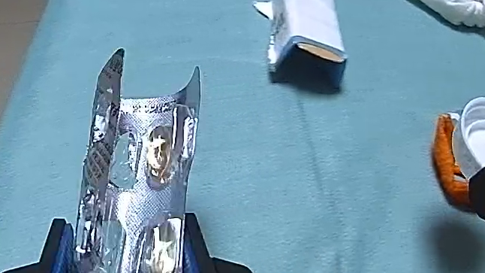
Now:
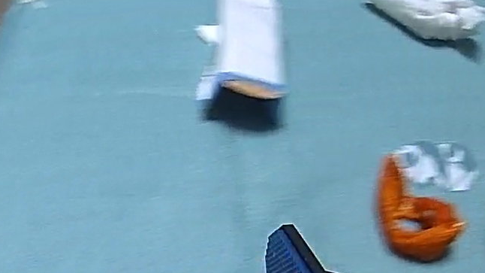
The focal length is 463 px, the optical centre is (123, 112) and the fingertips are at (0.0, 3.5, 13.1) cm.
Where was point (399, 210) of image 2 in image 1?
[453, 165]
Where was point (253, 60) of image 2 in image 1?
[316, 28]
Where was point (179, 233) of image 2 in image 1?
[261, 183]
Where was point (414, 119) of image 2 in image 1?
[454, 92]
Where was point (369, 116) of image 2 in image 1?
[413, 87]
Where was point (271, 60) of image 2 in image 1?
[332, 30]
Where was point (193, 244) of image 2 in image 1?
[276, 193]
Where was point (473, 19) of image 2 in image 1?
out of view
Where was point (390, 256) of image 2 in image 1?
[447, 207]
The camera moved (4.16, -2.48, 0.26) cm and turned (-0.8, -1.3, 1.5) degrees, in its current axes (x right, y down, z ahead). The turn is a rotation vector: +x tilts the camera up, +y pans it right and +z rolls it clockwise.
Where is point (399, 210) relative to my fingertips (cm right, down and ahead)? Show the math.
Same point in image 1: (453, 165)
Lens distortion: too large to triangulate
Depth by eye ≈ 17.3 cm
Right of the camera ≈ 12.0 cm
Down from the camera ≈ 4.2 cm
Offset = (right, down, depth) - fingertips = (12.0, 4.2, 17.3) - (0.0, 3.5, 13.1) = (12.0, 0.7, 4.2) cm
If I closed now, would that point be between the fingertips? no
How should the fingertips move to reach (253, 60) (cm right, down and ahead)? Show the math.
Same point in image 1: (316, 28)
Lens distortion: too large to triangulate
Depth by eye ≈ 22.0 cm
Right of the camera ≈ 6.4 cm
Down from the camera ≈ -2.6 cm
Offset = (right, down, depth) - fingertips = (6.4, -2.6, 22.0) - (0.0, 3.5, 13.1) = (6.4, -6.1, 8.9) cm
If I closed now, would that point be between the fingertips? no
